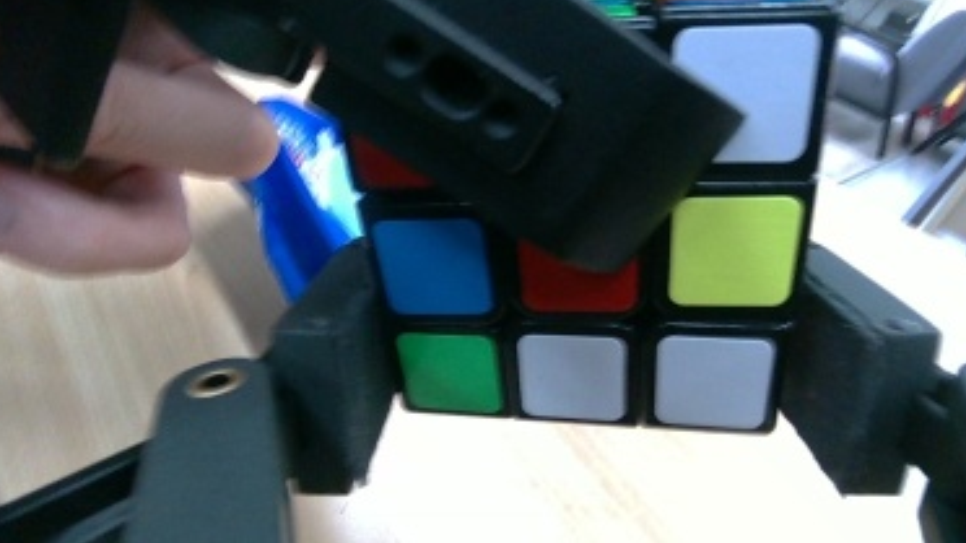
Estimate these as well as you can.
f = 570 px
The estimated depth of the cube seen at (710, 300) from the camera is 0.08 meters.
